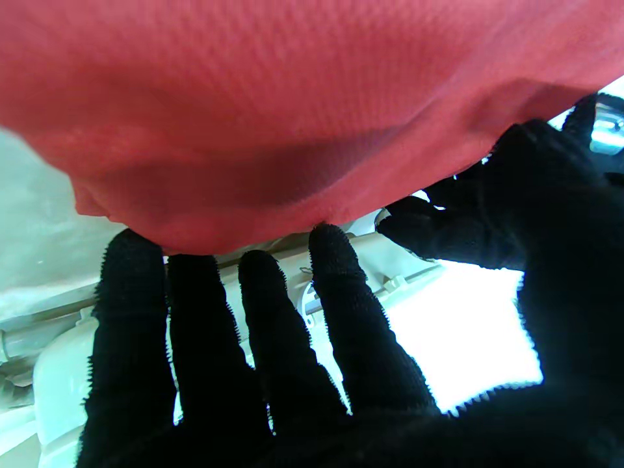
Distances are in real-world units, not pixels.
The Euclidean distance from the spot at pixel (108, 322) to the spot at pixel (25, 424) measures thirty-nine centimetres.
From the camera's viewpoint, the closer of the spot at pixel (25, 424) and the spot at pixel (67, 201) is the spot at pixel (67, 201).
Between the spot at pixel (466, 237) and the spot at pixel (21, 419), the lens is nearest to the spot at pixel (466, 237).
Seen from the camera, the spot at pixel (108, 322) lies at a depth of nine centimetres.
